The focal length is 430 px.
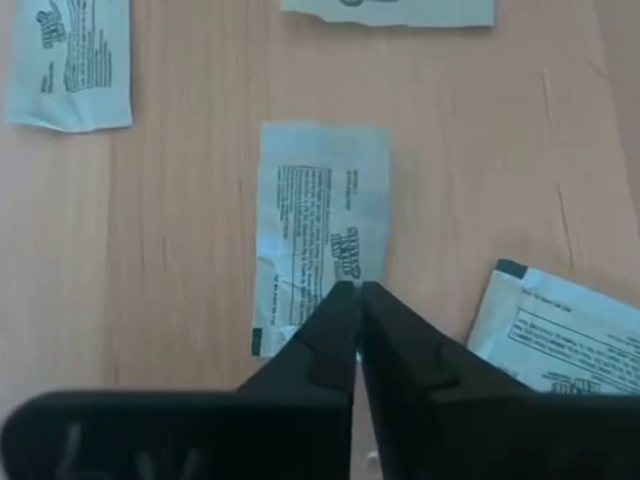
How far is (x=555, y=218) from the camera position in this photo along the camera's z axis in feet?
0.347

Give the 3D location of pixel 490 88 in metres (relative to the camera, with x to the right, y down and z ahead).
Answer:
(0.044, -0.039, 0.112)

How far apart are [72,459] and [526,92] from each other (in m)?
0.120

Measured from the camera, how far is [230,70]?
0.115 m

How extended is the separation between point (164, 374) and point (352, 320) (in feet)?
0.172

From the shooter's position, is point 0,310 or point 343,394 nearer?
point 343,394

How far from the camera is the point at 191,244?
109 mm

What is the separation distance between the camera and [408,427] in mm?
62

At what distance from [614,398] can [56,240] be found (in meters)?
0.119

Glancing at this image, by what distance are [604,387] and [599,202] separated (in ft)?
0.143

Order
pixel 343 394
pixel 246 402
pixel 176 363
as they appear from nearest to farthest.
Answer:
pixel 246 402
pixel 343 394
pixel 176 363

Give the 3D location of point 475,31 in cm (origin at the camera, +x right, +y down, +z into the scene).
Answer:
(4.1, -5.6, 11.4)

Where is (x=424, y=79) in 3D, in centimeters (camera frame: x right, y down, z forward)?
(2.7, -4.2, 11.3)

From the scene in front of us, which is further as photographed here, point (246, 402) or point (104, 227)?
point (104, 227)

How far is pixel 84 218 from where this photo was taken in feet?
0.363

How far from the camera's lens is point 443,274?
0.345ft

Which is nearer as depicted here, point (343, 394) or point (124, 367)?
point (343, 394)

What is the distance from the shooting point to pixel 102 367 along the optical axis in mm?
105

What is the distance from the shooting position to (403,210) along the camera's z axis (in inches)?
4.26

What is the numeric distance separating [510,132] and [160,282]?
0.096m

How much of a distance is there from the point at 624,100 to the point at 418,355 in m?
0.092

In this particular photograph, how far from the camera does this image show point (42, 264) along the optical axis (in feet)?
0.358

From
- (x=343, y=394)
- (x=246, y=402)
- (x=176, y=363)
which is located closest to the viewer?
(x=246, y=402)
